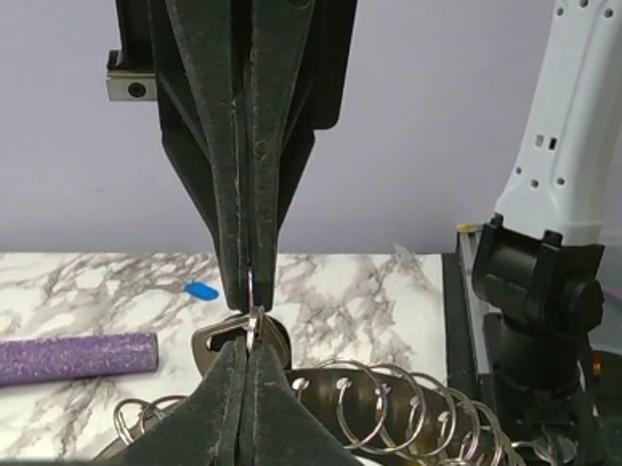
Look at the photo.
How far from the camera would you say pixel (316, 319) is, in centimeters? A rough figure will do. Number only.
66

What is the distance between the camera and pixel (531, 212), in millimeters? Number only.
460

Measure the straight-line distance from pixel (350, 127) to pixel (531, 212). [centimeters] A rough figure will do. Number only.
36

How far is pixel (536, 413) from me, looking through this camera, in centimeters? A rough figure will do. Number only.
50

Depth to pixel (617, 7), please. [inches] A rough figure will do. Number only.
16

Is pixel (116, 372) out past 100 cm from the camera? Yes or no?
No

